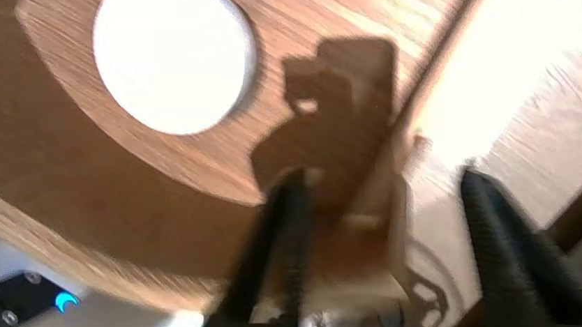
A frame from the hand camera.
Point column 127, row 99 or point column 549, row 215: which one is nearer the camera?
point column 127, row 99
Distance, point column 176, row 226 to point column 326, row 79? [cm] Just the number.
12.5
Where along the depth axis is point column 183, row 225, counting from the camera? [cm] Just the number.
27.4
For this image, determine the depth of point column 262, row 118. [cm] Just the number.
29.0
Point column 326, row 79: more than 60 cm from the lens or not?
No
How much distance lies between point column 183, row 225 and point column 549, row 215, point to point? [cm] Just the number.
71.4
